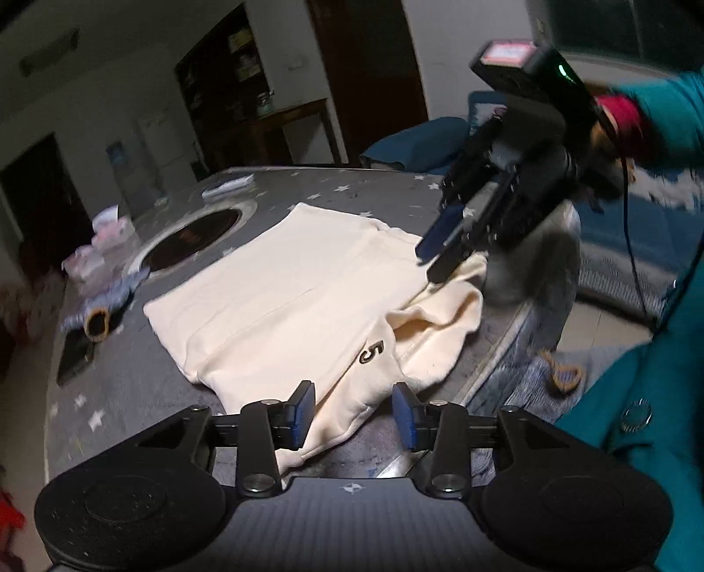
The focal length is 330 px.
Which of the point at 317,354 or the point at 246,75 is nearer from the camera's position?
the point at 317,354

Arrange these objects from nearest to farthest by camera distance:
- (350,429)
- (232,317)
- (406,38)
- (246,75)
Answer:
(350,429) < (232,317) < (406,38) < (246,75)

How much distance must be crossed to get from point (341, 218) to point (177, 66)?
5.229m

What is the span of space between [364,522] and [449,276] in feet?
0.743

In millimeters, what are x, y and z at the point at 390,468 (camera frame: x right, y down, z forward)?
(21, 91, 170)

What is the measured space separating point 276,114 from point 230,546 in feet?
8.596

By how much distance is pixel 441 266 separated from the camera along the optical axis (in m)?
0.248

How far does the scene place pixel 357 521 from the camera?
4.8 centimetres

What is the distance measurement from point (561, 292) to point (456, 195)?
144mm

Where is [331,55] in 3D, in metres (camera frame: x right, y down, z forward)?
(-0.172, -1.975, 1.975)

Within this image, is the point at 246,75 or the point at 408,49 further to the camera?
the point at 246,75

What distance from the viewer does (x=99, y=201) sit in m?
3.383

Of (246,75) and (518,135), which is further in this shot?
(246,75)

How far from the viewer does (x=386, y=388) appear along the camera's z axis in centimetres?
18.1

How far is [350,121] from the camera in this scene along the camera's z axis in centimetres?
237.2

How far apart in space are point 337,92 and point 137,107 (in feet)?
10.983

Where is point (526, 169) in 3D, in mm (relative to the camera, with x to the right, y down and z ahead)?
(119, -96, 188)

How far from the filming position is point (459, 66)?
148.1 centimetres

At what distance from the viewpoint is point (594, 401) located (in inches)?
7.75

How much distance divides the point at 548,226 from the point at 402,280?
19.8 centimetres

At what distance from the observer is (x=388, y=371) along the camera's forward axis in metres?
0.185

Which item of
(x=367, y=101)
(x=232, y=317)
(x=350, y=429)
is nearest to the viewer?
(x=350, y=429)

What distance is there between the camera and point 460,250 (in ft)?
0.765
